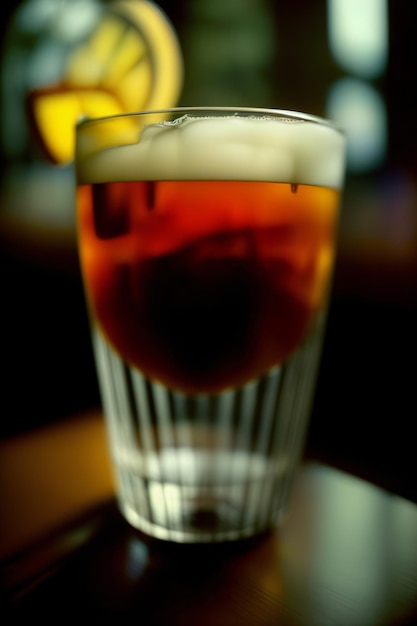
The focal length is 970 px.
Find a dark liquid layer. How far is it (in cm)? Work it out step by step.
Location: (205, 274)
Endpoints: (85, 278), (327, 272)
Size in the image = √((327 - 85)² + (278 - 272)²) = 242 px
Physical size ≈ 7.4 cm
Distance = focal length · physical size / size in the image = 970 · 7.4 / 242 = 29.7 cm
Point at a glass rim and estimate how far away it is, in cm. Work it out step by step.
Location: (217, 110)
Endpoints: (81, 118), (343, 130)
Size in the image = √((343 - 81)² + (130 - 118)²) = 262 px
Physical size ≈ 7.8 cm
Distance = focal length · physical size / size in the image = 970 · 7.8 / 262 = 28.9 cm
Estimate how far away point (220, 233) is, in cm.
28.9
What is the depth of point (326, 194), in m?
0.31
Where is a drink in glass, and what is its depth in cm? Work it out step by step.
Location: (208, 307)
Endpoints: (202, 541), (211, 109)
Size in the image = √((211 - 202)² + (541 - 109)²) = 432 px
Physical size ≈ 13.3 cm
Distance = focal length · physical size / size in the image = 970 · 13.3 / 432 = 29.9 cm
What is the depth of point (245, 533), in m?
0.30
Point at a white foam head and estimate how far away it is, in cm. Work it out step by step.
Location: (223, 153)
Endpoints: (77, 157), (343, 149)
Size in the image = √((343 - 77)² + (157 - 149)²) = 266 px
Physical size ≈ 7.9 cm
Distance = focal length · physical size / size in the image = 970 · 7.9 / 266 = 28.8 cm
